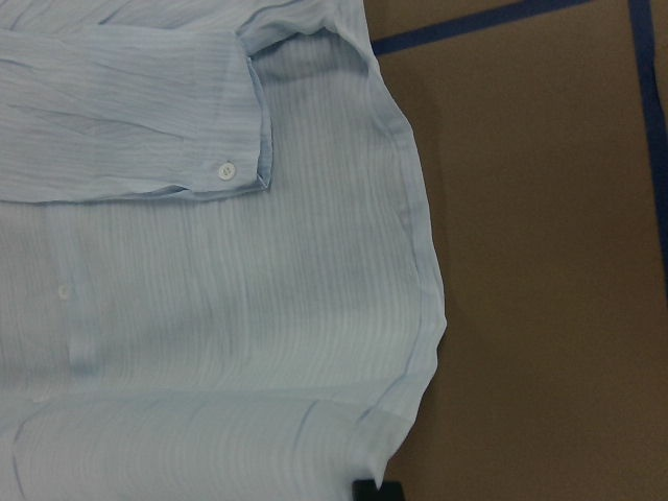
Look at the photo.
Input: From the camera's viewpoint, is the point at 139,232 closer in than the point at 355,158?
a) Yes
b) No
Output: b
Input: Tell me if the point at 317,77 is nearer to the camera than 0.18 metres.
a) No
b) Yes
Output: a
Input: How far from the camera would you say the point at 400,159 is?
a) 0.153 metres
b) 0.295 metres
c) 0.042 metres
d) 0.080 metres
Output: b
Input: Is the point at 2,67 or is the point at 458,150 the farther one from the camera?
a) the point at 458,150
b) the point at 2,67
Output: b
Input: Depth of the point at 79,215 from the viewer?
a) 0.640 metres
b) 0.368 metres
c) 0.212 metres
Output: b
